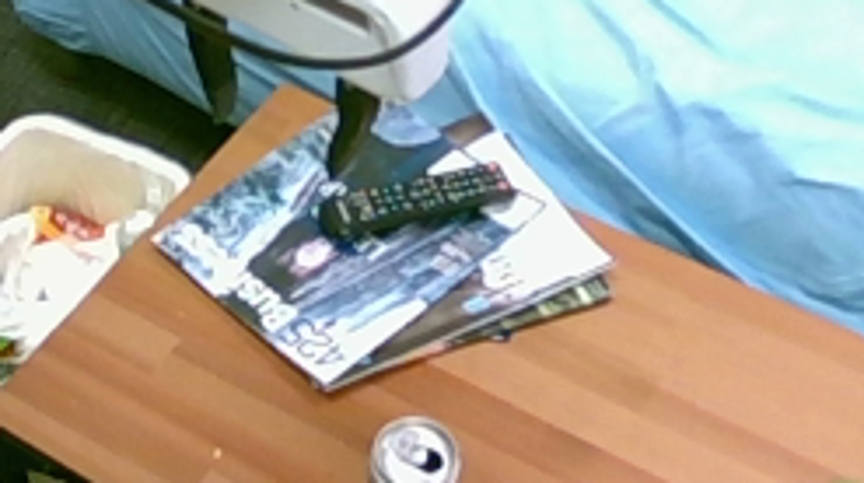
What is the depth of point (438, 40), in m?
0.711
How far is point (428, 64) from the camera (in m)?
0.712
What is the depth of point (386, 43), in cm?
70.5
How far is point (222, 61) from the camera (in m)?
0.824
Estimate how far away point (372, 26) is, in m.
0.705
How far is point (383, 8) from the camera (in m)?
0.681
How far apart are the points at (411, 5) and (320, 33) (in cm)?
6.9
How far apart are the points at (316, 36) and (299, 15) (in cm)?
1.5
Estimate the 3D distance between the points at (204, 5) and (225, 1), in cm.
3.0
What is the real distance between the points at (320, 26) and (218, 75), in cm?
11.6
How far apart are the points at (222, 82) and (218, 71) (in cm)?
0.9
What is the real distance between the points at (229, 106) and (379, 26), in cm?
17.7
